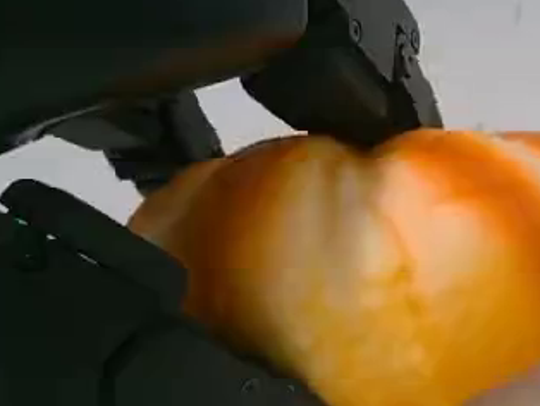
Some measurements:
Question: Which one is less deep in the scene, the bread near (x=411, y=272) or the point at (x=539, y=399)?
Options: the point at (x=539, y=399) | the bread near (x=411, y=272)
Answer: the bread near (x=411, y=272)

Question: The point at (x=499, y=353) is how far from the camera?
Options: 184 millimeters | 119 millimeters | 283 millimeters
Answer: 119 millimeters

Question: How far back from the lens is the point at (x=468, y=274)?
Options: 78 millimeters | 172 millimeters | 116 millimeters | 53 millimeters
Answer: 116 millimeters

Question: The point at (x=294, y=317) is how far from the camera?
Options: 66 millimeters | 117 millimeters | 37 millimeters
Answer: 117 millimeters

Question: What is the distance between the camera and the point at (x=367, y=274)?
Options: 117 millimeters | 81 millimeters | 169 millimeters
Answer: 117 millimeters

Question: Distance between the bread near (x=411, y=272) and the point at (x=468, y=274) please
Answer: 10 millimeters

